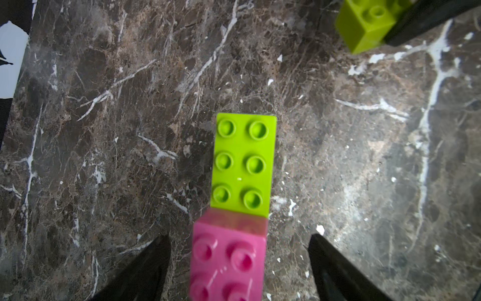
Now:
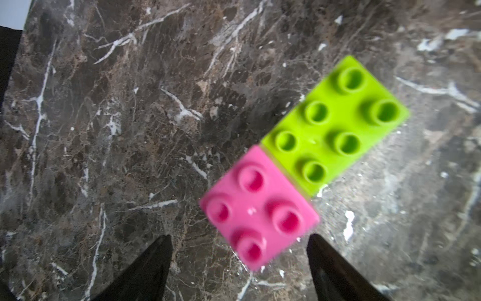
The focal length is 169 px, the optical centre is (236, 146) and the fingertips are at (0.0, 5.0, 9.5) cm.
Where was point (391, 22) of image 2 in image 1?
[323, 55]
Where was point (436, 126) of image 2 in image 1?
[377, 137]
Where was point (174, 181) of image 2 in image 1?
[158, 220]
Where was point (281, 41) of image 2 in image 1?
[236, 81]
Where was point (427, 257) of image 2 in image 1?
[396, 259]
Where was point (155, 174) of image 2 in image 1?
[141, 215]
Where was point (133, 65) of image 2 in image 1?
[112, 117]
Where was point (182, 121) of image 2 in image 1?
[159, 162]
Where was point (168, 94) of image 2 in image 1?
[145, 139]
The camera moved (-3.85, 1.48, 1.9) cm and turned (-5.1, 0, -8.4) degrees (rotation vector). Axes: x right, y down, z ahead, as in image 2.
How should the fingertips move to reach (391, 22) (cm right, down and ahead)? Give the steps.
In image 1: (323, 55)
Lens distortion: small
Without the rotation = (323, 55) rotated by (5.1, 0, 8.4) degrees = (342, 49)
Disparity in x = 342 - 391 = -49 px
Pixels from centre = 342 - 236 = 106 px
Depth = (focal length × move right - pixels from centre × move ahead) / disparity = (169 × (-3.85) - 106 × 1.9) / (-49) = (-650.65 - 201.4) / (-49) = -852.05 / (-49) = 17.4 cm
Right of the camera ≈ 16.1 cm
Down from the camera ≈ -12.0 cm
Offset = (right, down, depth) - fingertips = (16.1, -12.0, 17.4) - (0.0, 5.0, 9.5) = (16.1, -17.0, 7.9) cm
Would the fingertips close on that exact spot? no
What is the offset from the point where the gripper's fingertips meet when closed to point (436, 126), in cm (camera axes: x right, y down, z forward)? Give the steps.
In image 1: (377, 137)
Lens distortion: small
Without the rotation = (377, 137) rotated by (5.1, 0, 8.4) degrees = (378, 143)
Disparity in x = 378 - 436 = -58 px
Pixels from centre = 378 - 236 = 142 px
Depth = (focal length × move right - pixels from centre × move ahead) / disparity = (169 × (-3.85) - 142 × 1.9) / (-58) = (-650.65 - 269.8) / (-58) = -920.45 / (-58) = 15.9 cm
Right of the camera ≈ 18.9 cm
Down from the camera ≈ -1.7 cm
Offset = (right, down, depth) - fingertips = (18.9, -1.7, 15.9) - (0.0, 5.0, 9.5) = (18.9, -6.7, 6.4) cm
Would the fingertips close on that exact spot? no
